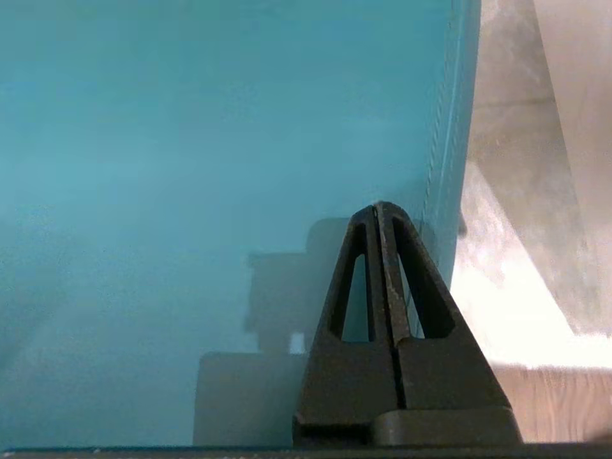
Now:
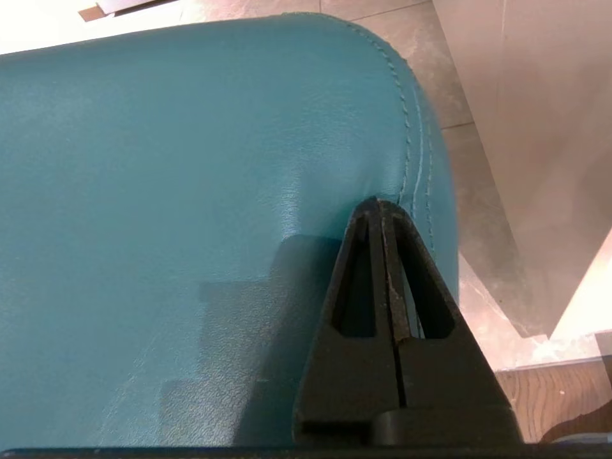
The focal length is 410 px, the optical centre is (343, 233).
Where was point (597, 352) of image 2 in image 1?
out of view
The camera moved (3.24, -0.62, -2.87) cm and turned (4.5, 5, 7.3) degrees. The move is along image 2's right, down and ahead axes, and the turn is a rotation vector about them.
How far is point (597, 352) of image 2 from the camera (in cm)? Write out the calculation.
Match in image 1: out of view, so can't triangulate
Depth by eye: about 67.8 cm
